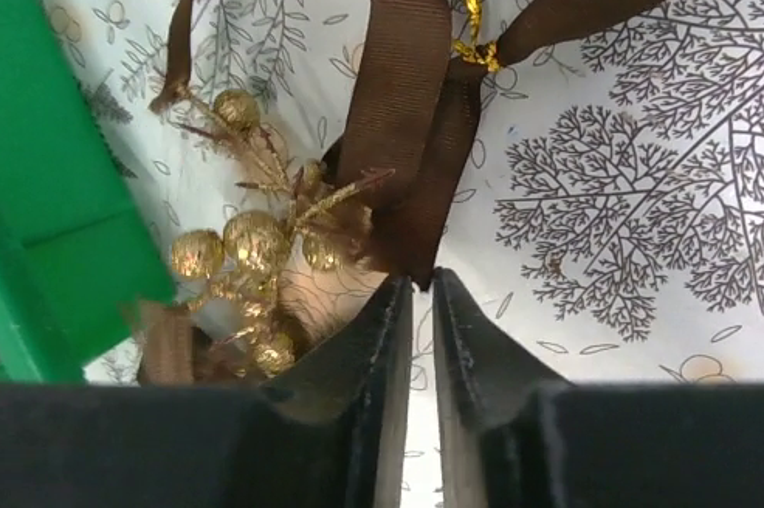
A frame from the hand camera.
1. In which horizontal direction must the green tray at (39, 248) be translated to be centred in the frame?
Right
2. is the robot's gripper to the right of the small gold ball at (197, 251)? Reply YES or NO.
YES
